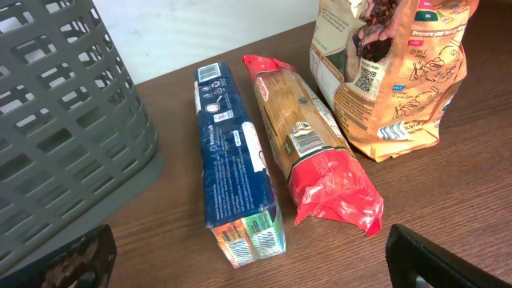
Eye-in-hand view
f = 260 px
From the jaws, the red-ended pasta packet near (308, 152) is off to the right as seen in the photo.
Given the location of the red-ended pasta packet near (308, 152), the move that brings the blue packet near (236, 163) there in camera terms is 0.067 m right, 0.009 m up and 0.022 m forward.
